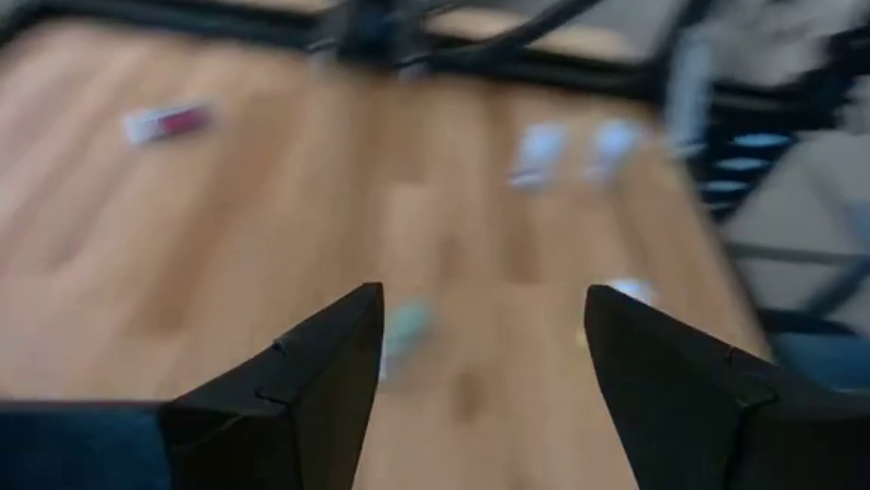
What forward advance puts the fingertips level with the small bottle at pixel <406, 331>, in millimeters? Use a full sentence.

Moving straight along its axis, the tool tip reaches the level of the small bottle at pixel <406, 331> after 214 millimetres.

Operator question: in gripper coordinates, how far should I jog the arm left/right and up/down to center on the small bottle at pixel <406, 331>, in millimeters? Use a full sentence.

The gripper should go 43 millimetres to the left and 142 millimetres down.

